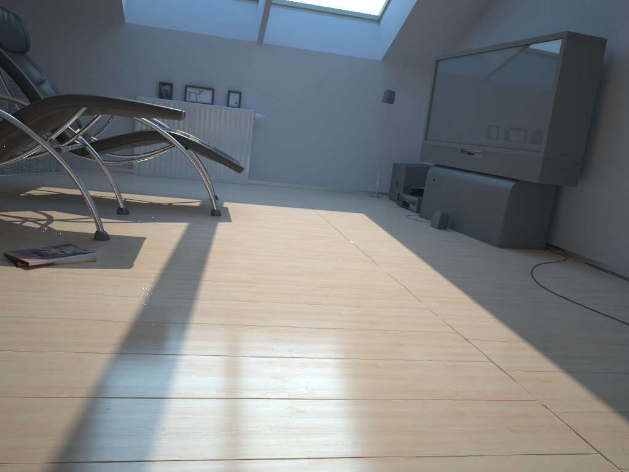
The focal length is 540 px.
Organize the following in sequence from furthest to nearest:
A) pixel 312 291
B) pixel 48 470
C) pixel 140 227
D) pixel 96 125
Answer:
1. pixel 96 125
2. pixel 140 227
3. pixel 312 291
4. pixel 48 470

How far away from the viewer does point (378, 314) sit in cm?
210

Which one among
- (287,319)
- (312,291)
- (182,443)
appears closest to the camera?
(182,443)

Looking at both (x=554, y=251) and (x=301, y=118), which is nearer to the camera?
(x=554, y=251)

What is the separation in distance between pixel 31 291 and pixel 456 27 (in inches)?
193

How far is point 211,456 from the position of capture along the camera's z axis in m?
1.10

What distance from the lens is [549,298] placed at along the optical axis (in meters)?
2.63

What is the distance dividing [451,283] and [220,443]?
180 cm

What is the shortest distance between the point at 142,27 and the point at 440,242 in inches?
150

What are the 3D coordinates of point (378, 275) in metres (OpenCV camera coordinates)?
(0.32, 0.20, 2.70)

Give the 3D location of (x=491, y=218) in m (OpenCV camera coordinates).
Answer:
(1.29, -0.13, 3.95)

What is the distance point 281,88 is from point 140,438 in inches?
204

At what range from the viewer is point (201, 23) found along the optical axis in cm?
568

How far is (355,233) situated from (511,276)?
1128mm

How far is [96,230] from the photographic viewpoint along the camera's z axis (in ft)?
9.71

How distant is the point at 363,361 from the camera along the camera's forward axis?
1653mm

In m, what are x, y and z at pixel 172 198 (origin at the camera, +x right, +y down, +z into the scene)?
(-1.14, -0.30, 4.37)

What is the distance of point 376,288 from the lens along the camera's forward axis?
2.47 m

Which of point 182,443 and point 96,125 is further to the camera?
point 96,125

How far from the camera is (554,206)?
13.2ft

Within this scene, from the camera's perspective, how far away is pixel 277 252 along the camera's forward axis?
2.93 meters

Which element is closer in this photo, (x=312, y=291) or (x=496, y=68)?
(x=312, y=291)

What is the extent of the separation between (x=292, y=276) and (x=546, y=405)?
1274 millimetres
